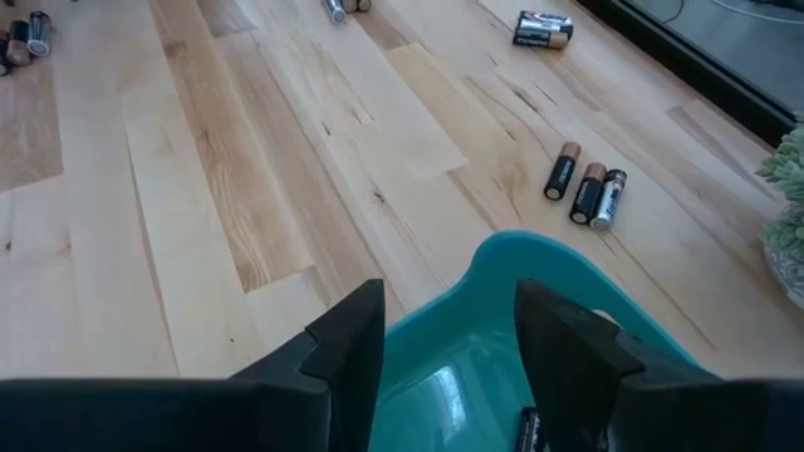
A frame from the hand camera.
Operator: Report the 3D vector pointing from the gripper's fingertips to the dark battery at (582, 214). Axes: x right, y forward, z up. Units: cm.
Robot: (10.2, 15.5, 2.8)
